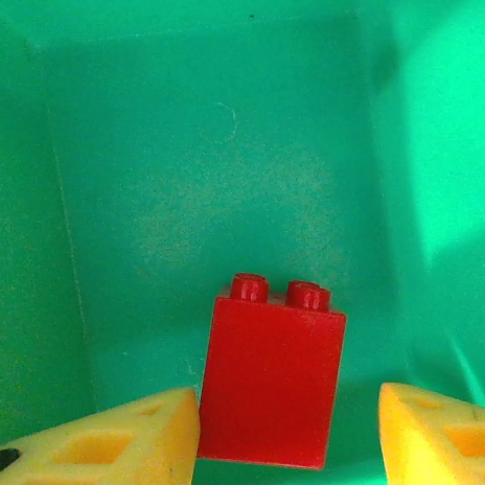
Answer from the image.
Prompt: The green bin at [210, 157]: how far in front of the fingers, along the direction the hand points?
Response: 5.5 cm

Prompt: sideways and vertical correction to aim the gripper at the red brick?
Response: 0.4 cm left, then 0.4 cm up

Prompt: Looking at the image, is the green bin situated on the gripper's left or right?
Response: Left

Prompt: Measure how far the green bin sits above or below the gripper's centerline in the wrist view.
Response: 4.5 cm up

